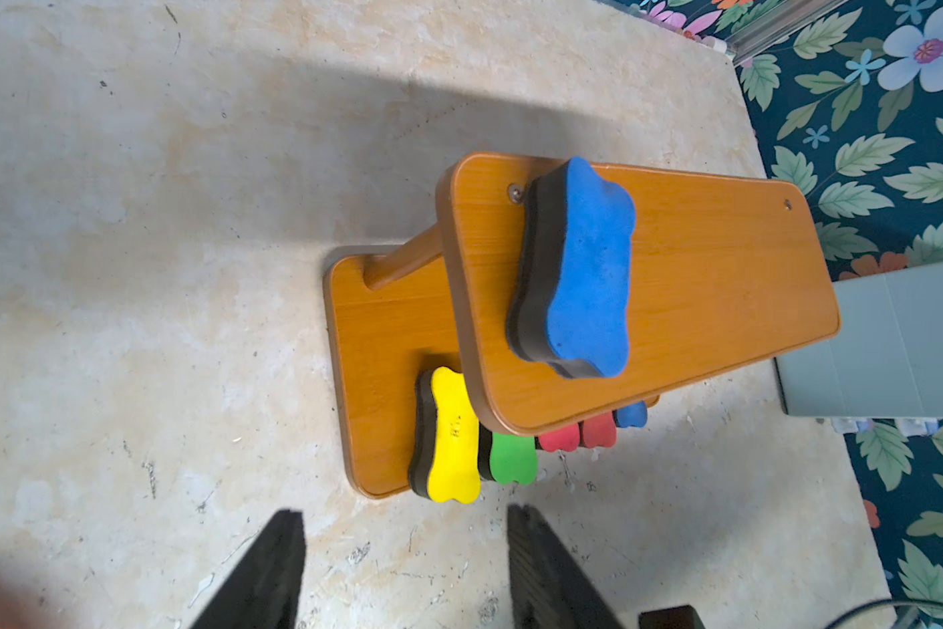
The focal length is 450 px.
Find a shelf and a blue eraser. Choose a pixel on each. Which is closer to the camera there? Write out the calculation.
Shelf: at (696, 274), depth ≈ 22.4 cm
Blue eraser: at (583, 267), depth ≈ 15.3 cm
Depths: 15.3 < 22.4
Closer to the camera: blue eraser
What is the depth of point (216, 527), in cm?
22.6
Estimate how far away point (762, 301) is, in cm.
25.0
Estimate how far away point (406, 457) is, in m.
0.273
